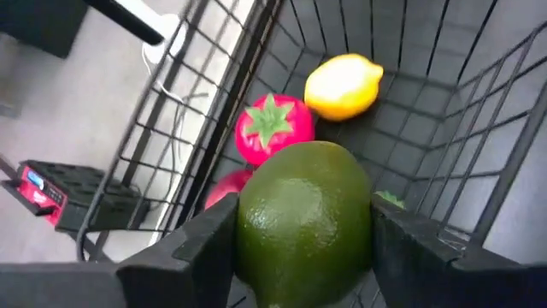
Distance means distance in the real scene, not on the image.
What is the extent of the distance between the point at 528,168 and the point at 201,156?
11.40 inches

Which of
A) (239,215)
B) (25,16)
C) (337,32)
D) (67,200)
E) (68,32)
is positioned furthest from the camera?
(68,32)

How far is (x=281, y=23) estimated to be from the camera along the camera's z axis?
0.318 m

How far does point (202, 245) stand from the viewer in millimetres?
66

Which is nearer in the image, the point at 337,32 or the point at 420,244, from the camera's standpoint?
the point at 420,244

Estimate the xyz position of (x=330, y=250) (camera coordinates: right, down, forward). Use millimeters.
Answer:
(15, 27, 79)

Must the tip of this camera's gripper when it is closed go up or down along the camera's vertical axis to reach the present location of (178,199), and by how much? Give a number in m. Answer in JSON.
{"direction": "down", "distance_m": 0.028}

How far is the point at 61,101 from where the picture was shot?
1983mm

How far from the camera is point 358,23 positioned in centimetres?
28.1

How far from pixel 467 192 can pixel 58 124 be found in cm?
243.3

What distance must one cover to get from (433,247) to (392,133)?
0.202 m

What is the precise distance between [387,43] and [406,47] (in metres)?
0.018

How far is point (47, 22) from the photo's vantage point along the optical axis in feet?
6.108

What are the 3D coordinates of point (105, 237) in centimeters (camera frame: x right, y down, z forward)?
(-85.8, 40.6, 138.2)

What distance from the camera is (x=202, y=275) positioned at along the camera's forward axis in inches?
2.61

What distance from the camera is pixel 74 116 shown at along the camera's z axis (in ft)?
6.180

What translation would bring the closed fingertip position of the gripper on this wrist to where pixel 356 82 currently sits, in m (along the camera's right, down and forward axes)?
(0.057, -0.080, 0.118)

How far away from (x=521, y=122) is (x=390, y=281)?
21.4cm

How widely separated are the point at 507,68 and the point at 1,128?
10.406 feet

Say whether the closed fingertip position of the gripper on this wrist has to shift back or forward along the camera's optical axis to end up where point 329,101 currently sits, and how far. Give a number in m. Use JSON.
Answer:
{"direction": "forward", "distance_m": 0.126}

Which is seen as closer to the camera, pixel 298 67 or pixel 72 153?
pixel 298 67

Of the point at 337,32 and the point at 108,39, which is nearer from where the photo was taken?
the point at 337,32

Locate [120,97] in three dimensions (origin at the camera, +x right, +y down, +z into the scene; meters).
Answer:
(-0.973, -0.373, 1.726)

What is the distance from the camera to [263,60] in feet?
1.042

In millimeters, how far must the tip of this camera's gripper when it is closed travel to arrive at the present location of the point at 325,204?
29

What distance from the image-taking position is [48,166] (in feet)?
4.441

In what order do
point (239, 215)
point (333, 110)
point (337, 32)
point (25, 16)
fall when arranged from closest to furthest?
point (239, 215), point (333, 110), point (337, 32), point (25, 16)
